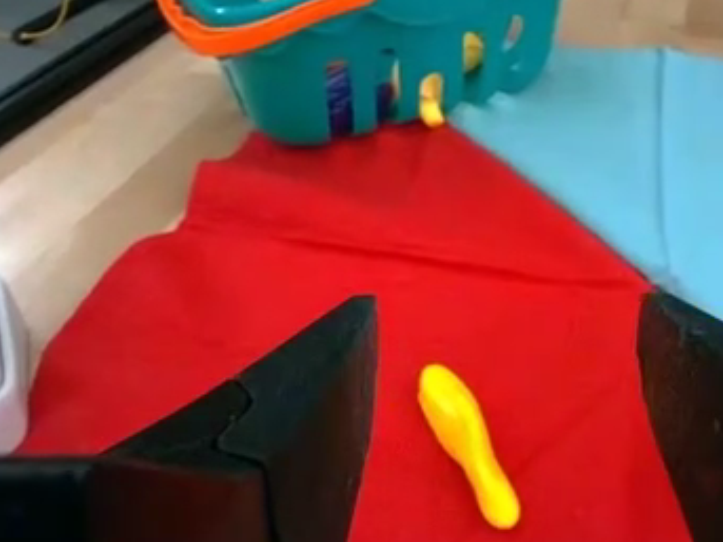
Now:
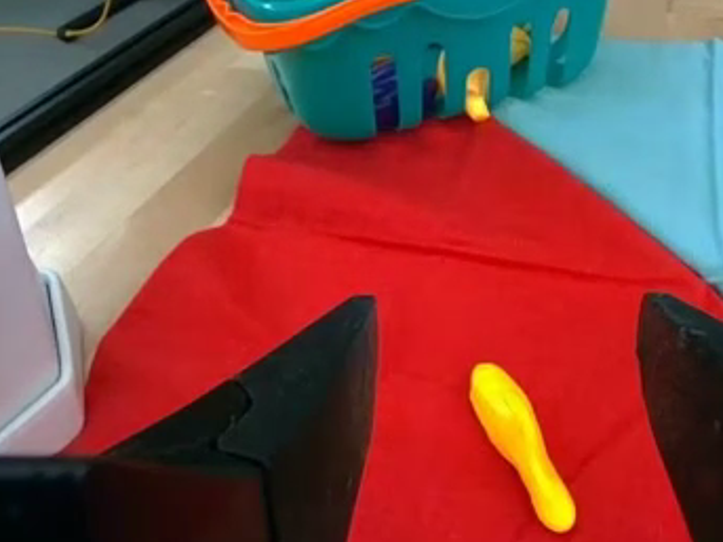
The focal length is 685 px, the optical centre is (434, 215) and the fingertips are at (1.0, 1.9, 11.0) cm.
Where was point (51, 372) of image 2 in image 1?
out of view
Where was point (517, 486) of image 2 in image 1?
[462, 483]
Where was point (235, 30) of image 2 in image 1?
[187, 35]
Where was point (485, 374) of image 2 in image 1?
[433, 375]
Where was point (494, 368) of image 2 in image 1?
[442, 368]
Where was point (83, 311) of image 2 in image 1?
[28, 317]
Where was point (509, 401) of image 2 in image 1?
[456, 401]
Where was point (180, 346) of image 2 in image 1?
[127, 352]
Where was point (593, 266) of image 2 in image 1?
[542, 269]
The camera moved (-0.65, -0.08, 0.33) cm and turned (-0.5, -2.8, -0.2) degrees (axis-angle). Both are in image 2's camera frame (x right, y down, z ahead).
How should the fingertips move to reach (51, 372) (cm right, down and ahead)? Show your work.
Match in image 1: out of view, so can't triangulate
Depth by eye ~ 23.1 cm
Right of the camera = (x - centre x) * depth / focal length = (51 - 434) * 23.1 / 685 = -12.9 cm
Down from the camera = (y - centre y) * depth / focal length = (372 - 215) * 23.1 / 685 = 5.3 cm
Offset = (right, down, depth) - fingertips = (-12.9, 5.3, 23.1) - (1.0, 1.9, 11.0) = (-13.9, 3.4, 12.1) cm
Between the fingers? no
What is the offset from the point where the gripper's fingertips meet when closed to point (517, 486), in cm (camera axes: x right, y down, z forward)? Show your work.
Match in image 1: (462, 483)
Lens distortion: small
With the camera's turn undone = (462, 483) rotated by (0.5, 2.8, 0.2) degrees = (495, 477)
Parallax in x = 495 - 517 = -22 px
Pixels from centre = 495 - 434 = 61 px
Depth = (focal length * move right - pixels from centre * move ahead) / parallax = (685 * (-0.65) - 61 * 0.33) / (-22) = (-445.25 - 20.13) / (-22) = -465.38 / (-22) = 21.2 cm
Right of the camera = (x - centre x) * depth / focal length = (517 - 434) * 21.2 / 685 = 2.6 cm
Down from the camera = (y - centre y) * depth / focal length = (486 - 215) * 21.2 / 685 = 8.4 cm
Offset = (right, down, depth) - fingertips = (2.6, 8.4, 21.2) - (1.0, 1.9, 11.0) = (1.6, 6.5, 10.2) cm
Between the fingers? no
